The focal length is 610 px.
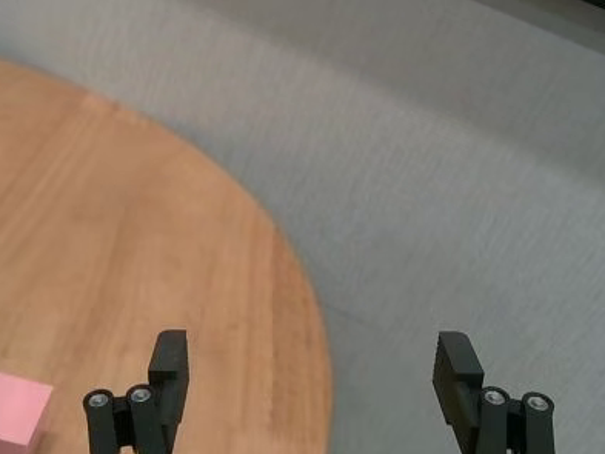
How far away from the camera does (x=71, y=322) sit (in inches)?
13.12

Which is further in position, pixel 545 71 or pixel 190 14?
pixel 190 14

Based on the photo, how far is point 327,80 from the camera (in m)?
0.526

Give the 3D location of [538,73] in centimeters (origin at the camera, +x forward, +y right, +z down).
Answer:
(48.6, 18.8, -12.3)

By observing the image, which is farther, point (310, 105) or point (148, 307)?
point (310, 105)

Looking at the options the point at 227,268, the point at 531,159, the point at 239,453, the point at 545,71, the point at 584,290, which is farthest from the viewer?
the point at 584,290

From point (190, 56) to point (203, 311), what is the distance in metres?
0.268

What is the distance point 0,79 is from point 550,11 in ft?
1.550

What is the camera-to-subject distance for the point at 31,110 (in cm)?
50.8

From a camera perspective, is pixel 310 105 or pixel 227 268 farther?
pixel 310 105

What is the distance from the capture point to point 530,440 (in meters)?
0.132

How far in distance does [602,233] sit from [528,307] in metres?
0.096

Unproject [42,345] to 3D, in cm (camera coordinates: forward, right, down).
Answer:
(31.3, -13.6, 6.2)

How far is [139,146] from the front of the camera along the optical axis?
0.523 meters

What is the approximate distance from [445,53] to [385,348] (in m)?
0.303

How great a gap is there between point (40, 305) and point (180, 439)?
0.111 m

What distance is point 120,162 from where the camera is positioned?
489 mm

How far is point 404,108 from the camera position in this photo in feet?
1.715

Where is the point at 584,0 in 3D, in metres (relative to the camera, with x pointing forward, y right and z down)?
(0.443, 0.206, -0.166)

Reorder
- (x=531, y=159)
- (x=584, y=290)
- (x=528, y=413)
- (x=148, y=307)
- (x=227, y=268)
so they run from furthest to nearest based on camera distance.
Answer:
(x=584, y=290) → (x=531, y=159) → (x=227, y=268) → (x=148, y=307) → (x=528, y=413)

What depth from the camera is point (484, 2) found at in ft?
1.547

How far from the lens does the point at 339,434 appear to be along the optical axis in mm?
701
